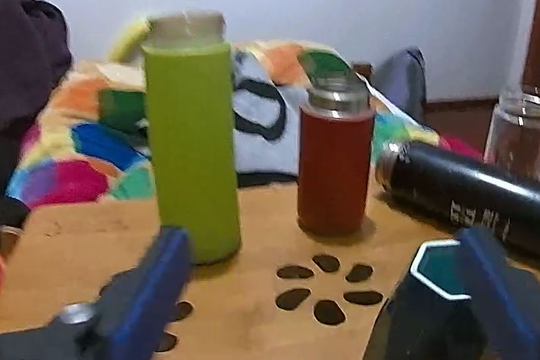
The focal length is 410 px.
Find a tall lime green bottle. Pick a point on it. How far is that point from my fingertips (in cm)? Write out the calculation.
Where the fingertips would meet: at (325, 230), depth ≈ 13.1 cm
Tall lime green bottle: at (188, 53), depth ≈ 24.5 cm
Ahead = object depth − fingertip depth = 24.5 − 13.1 = 11.4 cm
Right of the fingertips ≈ -8.5 cm
Down from the fingertips ≈ -7.8 cm
Straight-line distance = √(ahead² + right² + down²) = √(11.4² + (-8.5)² + (-7.8)²) = 16.2 cm
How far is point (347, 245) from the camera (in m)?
0.336
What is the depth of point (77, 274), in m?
0.262
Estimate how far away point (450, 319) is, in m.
0.155
